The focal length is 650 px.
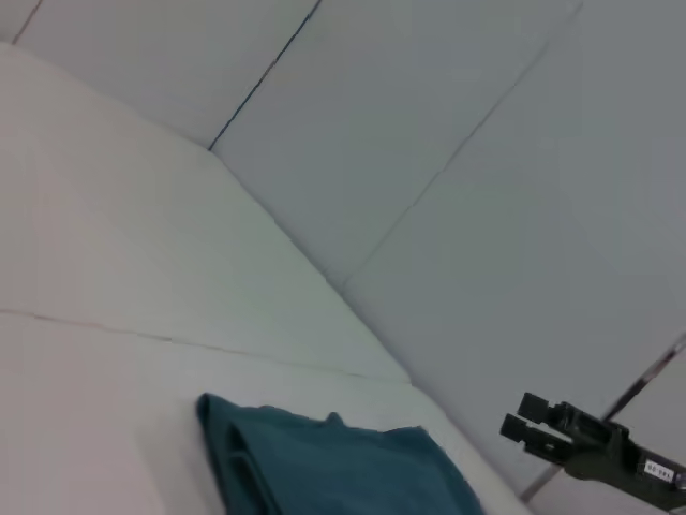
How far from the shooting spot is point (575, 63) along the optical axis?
34.30 inches

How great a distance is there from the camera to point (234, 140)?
1159 millimetres

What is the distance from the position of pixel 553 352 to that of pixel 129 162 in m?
0.571

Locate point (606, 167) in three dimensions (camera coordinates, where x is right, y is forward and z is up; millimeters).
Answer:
(340, 828, 118)

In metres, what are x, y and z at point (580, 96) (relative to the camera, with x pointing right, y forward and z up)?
(0.319, 0.860, 0.217)

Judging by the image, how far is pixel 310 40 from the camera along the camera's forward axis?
111.0 cm

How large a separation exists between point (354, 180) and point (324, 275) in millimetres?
155

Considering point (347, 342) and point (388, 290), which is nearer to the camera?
point (347, 342)

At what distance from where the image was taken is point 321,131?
106.9cm

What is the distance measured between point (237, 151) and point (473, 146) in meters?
0.432

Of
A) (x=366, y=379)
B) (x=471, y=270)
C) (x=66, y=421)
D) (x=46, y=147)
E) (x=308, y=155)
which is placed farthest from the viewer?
(x=308, y=155)

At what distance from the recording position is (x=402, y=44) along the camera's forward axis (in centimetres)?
101.5

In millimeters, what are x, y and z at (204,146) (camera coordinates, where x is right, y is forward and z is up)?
(-234, 1166, 206)

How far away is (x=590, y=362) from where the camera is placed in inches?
31.35

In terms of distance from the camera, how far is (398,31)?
1.021m

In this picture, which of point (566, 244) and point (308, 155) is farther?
point (308, 155)

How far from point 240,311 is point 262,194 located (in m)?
0.496

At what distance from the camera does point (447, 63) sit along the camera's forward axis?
96.8cm

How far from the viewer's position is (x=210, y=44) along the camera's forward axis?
1039 mm

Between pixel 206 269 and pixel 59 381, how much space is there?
0.314 metres

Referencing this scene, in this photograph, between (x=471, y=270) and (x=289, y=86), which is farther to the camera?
(x=289, y=86)

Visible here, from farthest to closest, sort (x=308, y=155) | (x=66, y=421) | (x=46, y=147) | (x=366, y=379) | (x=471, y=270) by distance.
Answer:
1. (x=308, y=155)
2. (x=471, y=270)
3. (x=366, y=379)
4. (x=46, y=147)
5. (x=66, y=421)

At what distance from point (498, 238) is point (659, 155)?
0.215 meters
